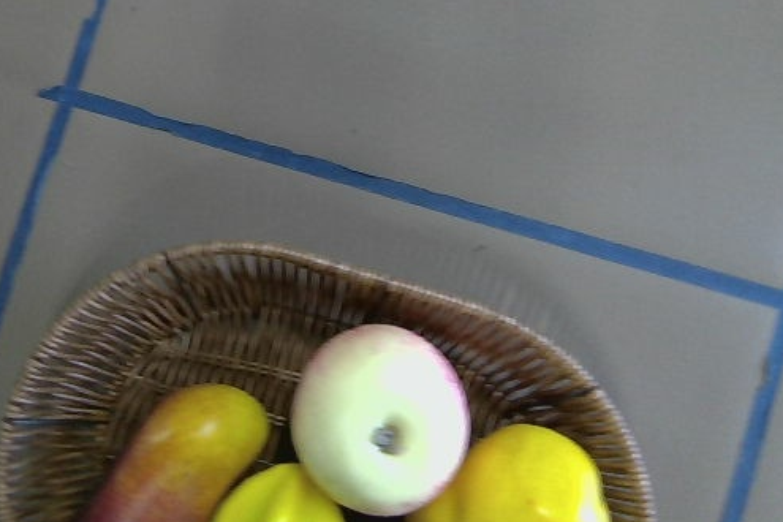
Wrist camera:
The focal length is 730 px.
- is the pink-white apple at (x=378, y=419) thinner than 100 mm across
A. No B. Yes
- B.
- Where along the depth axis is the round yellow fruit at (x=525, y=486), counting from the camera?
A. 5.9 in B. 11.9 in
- B.
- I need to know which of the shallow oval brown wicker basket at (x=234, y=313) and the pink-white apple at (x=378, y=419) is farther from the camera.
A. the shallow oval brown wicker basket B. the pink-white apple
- A.
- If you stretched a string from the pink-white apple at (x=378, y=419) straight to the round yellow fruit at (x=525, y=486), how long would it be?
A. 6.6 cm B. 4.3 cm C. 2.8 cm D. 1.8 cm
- A.
